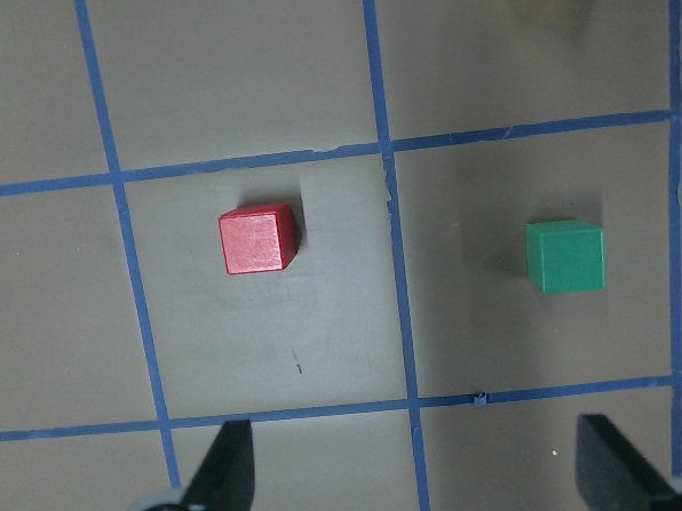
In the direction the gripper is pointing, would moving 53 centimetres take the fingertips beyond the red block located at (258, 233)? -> Yes.
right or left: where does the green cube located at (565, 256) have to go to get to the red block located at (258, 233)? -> Left.
